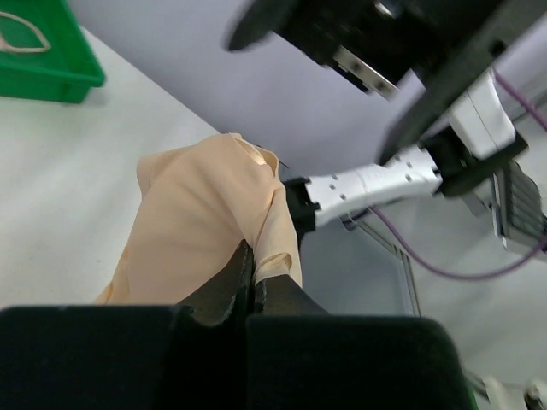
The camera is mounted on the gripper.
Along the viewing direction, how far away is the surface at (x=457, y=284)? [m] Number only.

0.90

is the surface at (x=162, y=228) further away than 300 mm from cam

no

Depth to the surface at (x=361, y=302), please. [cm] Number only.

72

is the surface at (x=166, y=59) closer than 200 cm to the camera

yes

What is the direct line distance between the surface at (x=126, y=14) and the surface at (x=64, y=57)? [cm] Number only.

18

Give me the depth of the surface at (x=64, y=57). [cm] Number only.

53

